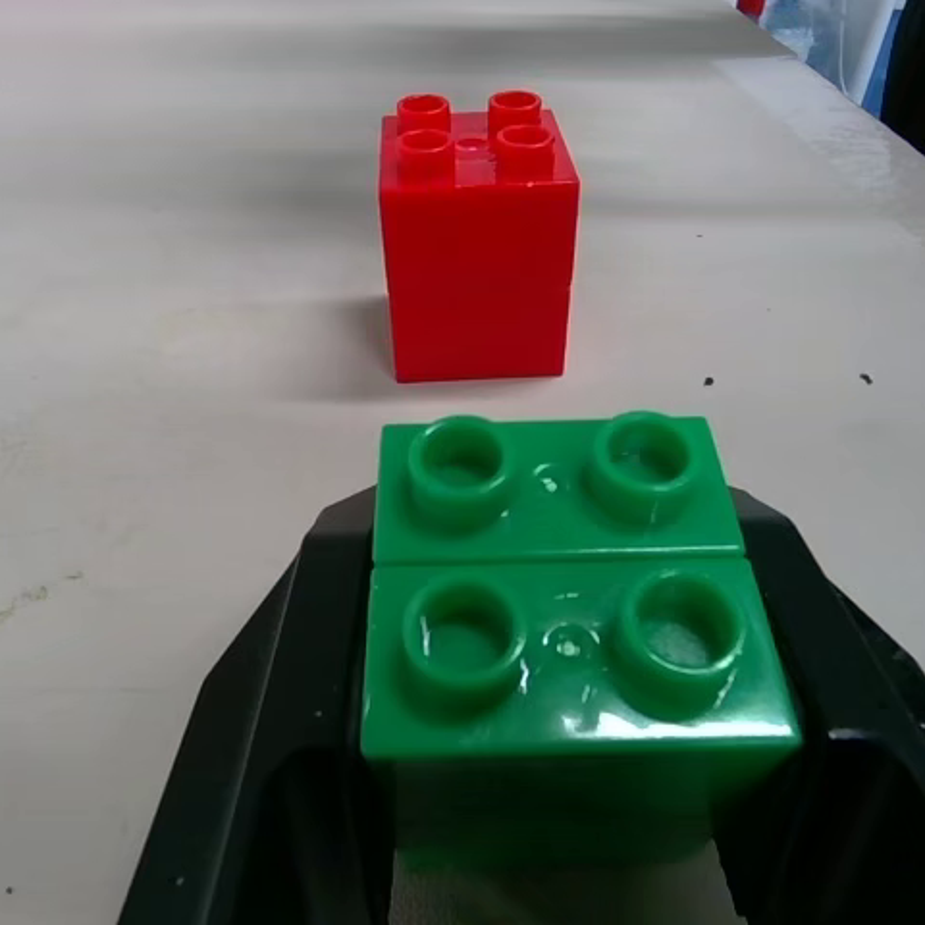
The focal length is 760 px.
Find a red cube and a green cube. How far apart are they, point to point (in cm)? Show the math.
Red cube: at (478, 241), depth ≈ 11.9 cm
Green cube: at (569, 636), depth ≈ 6.4 cm
Offset in the image plane ≈ 5.0 cm
Depth offset = 11.9 − 6.4 = 5.5 cm
Total distance = √(offset in the image plane² + depth offset²) = √(5.0² + 5.5²) = 7.4 cm
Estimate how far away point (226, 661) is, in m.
0.071
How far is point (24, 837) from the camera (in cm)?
8.1
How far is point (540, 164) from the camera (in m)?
0.115
